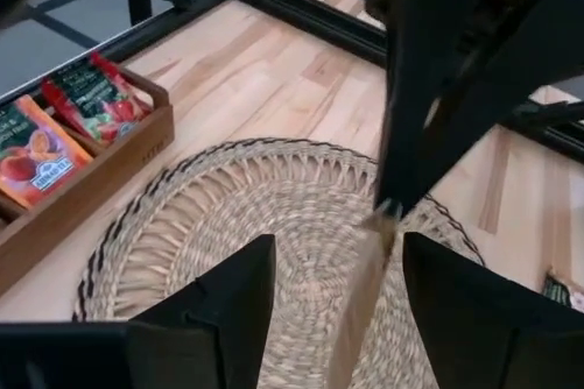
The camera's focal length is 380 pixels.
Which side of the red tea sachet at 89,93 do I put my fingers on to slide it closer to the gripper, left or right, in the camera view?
Left
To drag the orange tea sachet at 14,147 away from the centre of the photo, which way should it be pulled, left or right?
Left
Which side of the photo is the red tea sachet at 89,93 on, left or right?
Left
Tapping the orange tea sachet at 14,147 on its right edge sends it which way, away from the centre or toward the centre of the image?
Away from the centre
